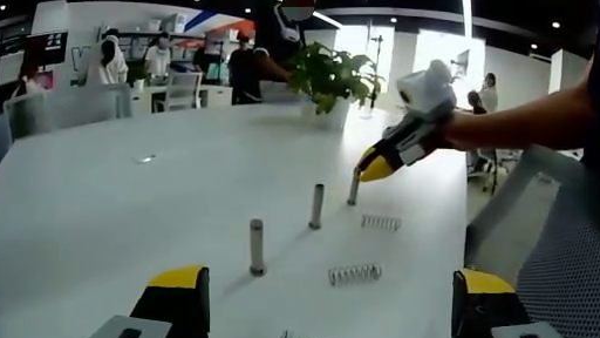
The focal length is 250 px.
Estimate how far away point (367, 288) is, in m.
0.219
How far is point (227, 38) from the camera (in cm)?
342.6
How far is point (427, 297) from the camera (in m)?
0.209
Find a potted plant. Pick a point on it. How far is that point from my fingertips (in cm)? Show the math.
Where the fingertips would meet: pixel (344, 273), depth ≈ 11.6 cm
Potted plant: pixel (328, 78), depth ≈ 85.3 cm
Ahead = object depth - fingertip depth = 85.3 - 11.6 = 73.7 cm
Right of the fingertips ≈ -3.4 cm
Down from the fingertips ≈ -34.1 cm
Total distance = √(ahead² + right² + down²) = √(73.7² + (-3.4)² + (-34.1)²) = 81.3 cm
